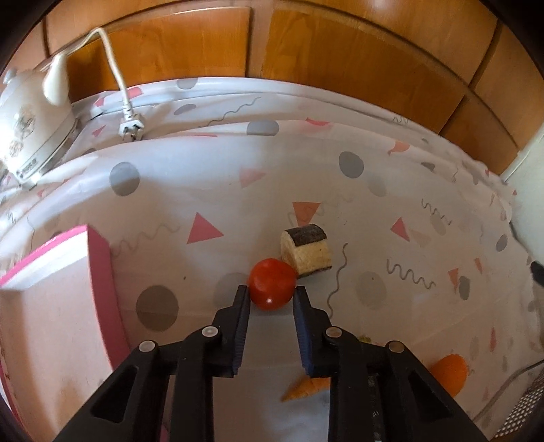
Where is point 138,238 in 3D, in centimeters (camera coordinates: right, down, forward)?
(-10.0, 0.1, 13.7)

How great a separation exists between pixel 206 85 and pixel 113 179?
18.2 cm

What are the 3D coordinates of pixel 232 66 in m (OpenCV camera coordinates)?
(-0.054, -0.245, 0.222)

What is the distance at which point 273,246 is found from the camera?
153 mm

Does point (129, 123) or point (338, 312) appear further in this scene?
point (129, 123)

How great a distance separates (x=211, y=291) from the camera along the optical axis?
13.0 cm

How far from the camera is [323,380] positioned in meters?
0.102

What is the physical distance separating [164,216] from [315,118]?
0.677ft

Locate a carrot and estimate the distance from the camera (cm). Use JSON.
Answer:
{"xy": [306, 388], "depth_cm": 10.3}

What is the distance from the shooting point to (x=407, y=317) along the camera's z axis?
0.140 metres

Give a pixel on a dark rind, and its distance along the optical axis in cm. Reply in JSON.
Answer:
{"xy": [306, 235], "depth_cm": 12.7}

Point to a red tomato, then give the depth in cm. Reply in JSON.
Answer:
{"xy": [271, 284], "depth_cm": 11.5}

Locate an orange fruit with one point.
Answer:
(449, 374)

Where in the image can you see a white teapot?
(34, 116)

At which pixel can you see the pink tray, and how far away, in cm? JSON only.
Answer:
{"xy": [99, 272], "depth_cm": 9.8}

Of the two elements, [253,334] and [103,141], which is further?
[103,141]

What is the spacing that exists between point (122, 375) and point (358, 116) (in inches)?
13.46

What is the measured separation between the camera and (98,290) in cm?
9.0

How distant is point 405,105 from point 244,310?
0.396m

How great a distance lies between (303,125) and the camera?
18.2 centimetres

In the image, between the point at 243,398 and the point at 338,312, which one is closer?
the point at 243,398

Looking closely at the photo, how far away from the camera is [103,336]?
0.075 meters

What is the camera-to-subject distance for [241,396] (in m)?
0.100
